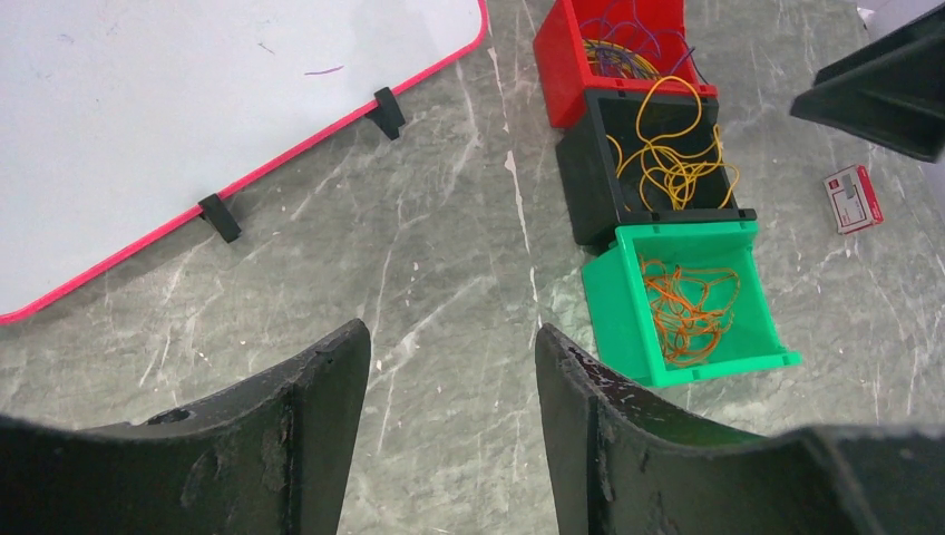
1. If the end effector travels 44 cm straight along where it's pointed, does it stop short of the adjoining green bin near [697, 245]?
no
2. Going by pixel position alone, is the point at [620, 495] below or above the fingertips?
below
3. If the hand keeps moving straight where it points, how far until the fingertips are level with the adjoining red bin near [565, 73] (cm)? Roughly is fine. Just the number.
32
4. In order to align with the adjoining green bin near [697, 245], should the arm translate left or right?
right
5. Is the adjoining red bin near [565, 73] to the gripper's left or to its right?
right
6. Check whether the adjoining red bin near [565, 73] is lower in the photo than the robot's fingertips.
no
